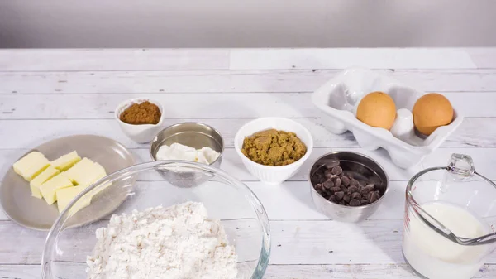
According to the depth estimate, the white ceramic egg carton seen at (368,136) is eight hundred four millimetres from the camera.
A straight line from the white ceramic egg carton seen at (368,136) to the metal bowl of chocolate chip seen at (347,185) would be eighty-five millimetres long.
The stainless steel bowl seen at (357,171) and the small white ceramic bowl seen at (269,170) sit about one hundred millimetres from each other.
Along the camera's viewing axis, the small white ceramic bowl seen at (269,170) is seven hundred sixty-four millimetres out.
